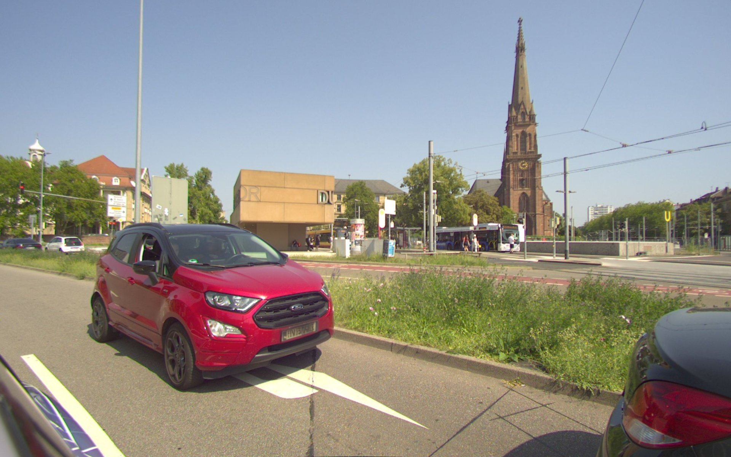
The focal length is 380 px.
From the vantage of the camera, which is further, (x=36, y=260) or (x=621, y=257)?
(x=621, y=257)

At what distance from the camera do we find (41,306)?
8115mm

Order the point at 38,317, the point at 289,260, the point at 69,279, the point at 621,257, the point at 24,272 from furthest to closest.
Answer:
the point at 621,257, the point at 24,272, the point at 69,279, the point at 38,317, the point at 289,260

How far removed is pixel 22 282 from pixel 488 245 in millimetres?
35383

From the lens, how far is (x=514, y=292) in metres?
6.43

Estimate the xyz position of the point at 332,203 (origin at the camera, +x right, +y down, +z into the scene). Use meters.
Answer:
(-2.74, -2.28, 38.27)

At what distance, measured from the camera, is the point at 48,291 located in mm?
10413

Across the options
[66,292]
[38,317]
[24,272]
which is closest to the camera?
[38,317]

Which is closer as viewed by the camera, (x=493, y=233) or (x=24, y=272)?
(x=24, y=272)

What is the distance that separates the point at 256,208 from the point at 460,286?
3126 cm

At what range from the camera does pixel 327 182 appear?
38176 millimetres

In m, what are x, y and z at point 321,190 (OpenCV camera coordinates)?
(-3.87, -3.53, 37.95)

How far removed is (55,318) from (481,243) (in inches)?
1473

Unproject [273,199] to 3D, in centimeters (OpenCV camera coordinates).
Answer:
(-821, -253, 3616)

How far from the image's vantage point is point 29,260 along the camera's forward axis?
19.5 metres

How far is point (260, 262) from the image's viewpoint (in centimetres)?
456

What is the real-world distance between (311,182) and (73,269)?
25.2 meters

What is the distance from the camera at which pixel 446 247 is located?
4521 centimetres

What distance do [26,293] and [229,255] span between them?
28.3 ft

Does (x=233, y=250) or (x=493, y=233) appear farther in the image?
(x=493, y=233)

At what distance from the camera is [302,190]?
37.2m

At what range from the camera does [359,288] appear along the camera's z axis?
27.5 feet

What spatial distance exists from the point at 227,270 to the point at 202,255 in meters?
2.19
